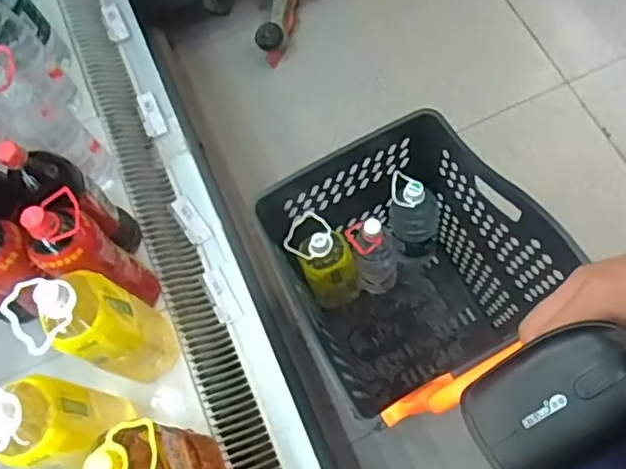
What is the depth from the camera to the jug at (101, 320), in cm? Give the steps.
Edges: (4, 302), (181, 350)
Physical size across the line of sight ≈ 26.7 cm
Apparent size = √((181 − 4)² + (350 − 302)²) = 183 px
Focal length ≈ 600 px
Distance from the camera = focal length × physical size ÷ apparent size = 600 × 26.7 ÷ 183 = 87.5 cm
